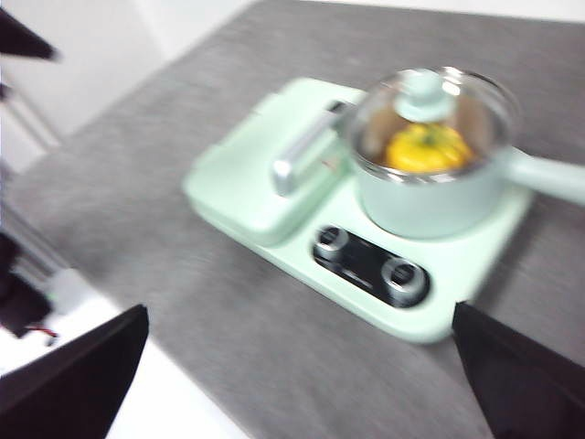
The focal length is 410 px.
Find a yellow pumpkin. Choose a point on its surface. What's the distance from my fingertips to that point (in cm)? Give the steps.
Where the fingertips would meet: at (303, 317), depth ≈ 12.3 cm
Yellow pumpkin: at (425, 146), depth ≈ 42.7 cm
Forward = object depth − fingertip depth = 42.7 − 12.3 = 30.4 cm
Right of the fingertips ≈ 12.9 cm
Down from the fingertips ≈ -10.3 cm
Distance = √(forward² + right² + down²) = √(30.4² + 12.9² + (-10.3)²) = 34.6 cm
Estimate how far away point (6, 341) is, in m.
0.537
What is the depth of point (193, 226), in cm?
59.1
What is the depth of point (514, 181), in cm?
37.6
